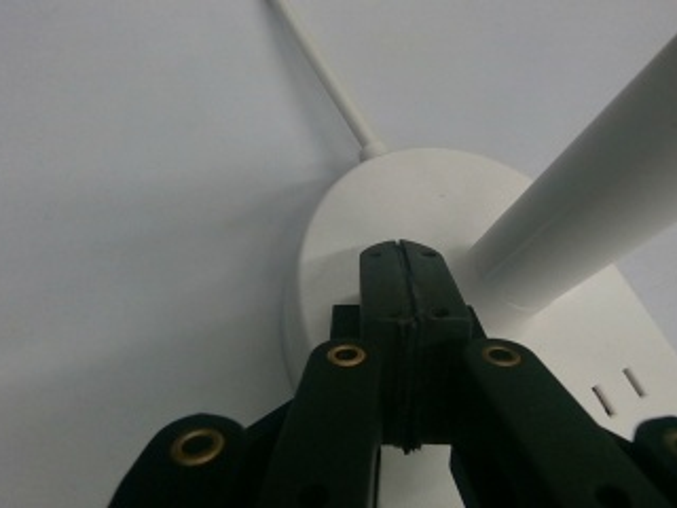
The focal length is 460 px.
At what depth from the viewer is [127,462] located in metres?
0.112

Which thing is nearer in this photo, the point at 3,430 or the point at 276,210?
the point at 3,430

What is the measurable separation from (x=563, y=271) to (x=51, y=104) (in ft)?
0.533

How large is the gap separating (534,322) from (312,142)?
3.96 inches

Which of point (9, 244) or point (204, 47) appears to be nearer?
point (9, 244)

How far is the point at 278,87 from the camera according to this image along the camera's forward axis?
181 millimetres

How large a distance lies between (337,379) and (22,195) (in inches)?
4.83

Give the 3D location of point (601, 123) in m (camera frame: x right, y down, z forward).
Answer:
(0.042, -0.021, 0.071)

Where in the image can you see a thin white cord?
(324, 73)

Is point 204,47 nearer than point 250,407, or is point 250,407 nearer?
point 250,407

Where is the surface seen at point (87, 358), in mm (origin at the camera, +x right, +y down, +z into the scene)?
(-65, 27, 121)

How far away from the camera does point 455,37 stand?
0.747 ft

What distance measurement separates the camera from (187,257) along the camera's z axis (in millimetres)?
140

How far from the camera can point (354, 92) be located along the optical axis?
191 mm

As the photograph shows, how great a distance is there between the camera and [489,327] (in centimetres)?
10.0

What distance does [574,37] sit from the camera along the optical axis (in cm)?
25.6

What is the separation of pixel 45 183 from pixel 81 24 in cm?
7.2

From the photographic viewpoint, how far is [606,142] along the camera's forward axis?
0.230 feet
